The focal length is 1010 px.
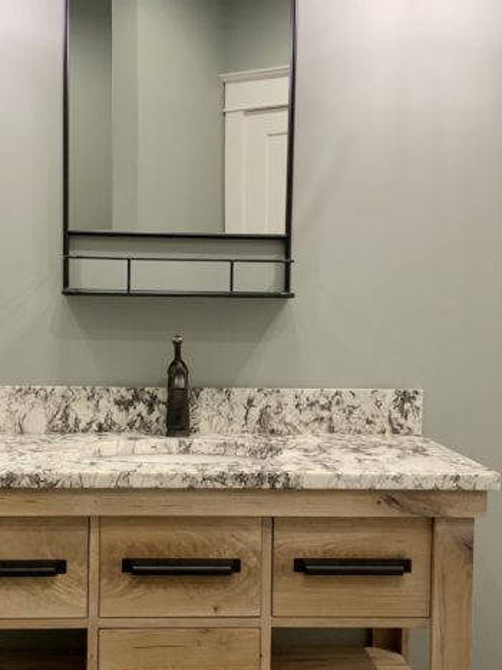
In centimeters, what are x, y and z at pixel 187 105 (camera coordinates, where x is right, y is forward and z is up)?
(-14, 228, 51)

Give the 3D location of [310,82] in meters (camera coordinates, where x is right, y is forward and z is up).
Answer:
(0.13, 2.35, 0.57)

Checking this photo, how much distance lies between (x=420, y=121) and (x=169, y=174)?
0.60 metres

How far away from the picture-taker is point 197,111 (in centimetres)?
228

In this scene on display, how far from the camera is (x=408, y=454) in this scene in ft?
6.84

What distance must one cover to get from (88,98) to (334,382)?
2.80 feet

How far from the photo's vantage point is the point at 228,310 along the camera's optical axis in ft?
7.72

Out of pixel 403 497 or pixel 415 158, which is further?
pixel 415 158

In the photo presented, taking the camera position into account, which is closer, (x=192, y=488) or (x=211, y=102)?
(x=192, y=488)

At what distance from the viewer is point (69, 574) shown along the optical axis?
179cm

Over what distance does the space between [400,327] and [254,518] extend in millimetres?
748

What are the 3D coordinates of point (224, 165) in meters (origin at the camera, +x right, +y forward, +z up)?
(-0.06, 2.30, 0.38)

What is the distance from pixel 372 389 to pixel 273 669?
677mm

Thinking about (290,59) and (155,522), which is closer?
(155,522)

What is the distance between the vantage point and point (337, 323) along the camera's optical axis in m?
2.38

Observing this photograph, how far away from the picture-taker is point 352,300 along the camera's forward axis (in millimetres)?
2379

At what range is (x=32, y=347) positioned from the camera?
230cm

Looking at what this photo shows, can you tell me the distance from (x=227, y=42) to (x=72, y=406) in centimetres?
89

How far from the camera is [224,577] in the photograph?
71.8 inches

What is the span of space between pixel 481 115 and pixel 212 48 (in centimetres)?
64

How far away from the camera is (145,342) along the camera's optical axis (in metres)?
2.34
